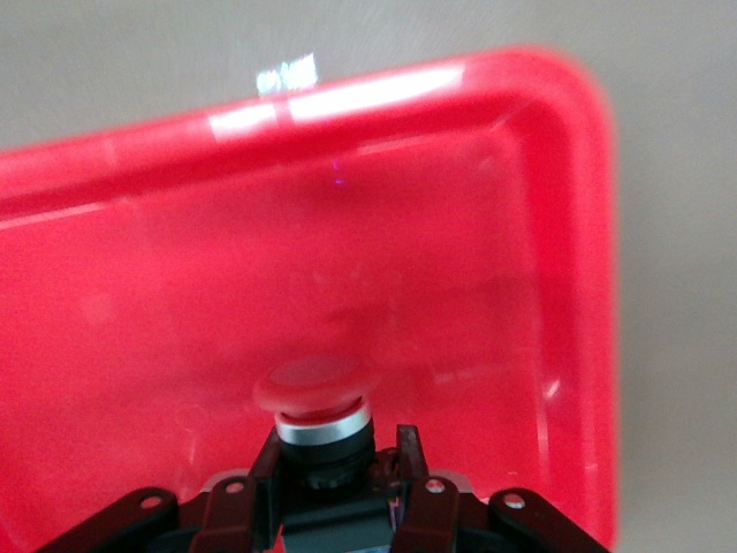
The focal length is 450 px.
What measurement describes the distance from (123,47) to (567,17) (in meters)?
0.169

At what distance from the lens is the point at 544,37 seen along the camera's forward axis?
17.3cm

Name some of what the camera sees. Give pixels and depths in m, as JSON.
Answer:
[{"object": "tray floor", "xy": [461, 265], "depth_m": 0.199}]

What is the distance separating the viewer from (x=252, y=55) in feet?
0.554

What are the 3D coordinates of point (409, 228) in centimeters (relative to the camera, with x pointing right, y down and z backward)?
(1.6, -2.3, -19.2)

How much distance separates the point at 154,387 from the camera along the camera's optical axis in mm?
209

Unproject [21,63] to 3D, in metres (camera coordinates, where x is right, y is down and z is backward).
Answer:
(-0.131, -0.081, -0.165)

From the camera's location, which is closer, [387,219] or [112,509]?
[112,509]

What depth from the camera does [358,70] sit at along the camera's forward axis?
0.567ft

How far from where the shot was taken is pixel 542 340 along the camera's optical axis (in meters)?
0.211

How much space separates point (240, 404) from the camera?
215mm

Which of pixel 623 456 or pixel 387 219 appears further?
pixel 623 456

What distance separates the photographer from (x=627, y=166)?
0.191 metres

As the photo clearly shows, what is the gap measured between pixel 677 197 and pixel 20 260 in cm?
28.6

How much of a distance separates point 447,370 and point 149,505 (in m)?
0.142

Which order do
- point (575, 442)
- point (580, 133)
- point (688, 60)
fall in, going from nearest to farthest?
point (580, 133) → point (688, 60) → point (575, 442)

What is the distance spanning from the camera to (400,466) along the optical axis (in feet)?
0.434

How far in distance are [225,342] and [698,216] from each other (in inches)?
8.75
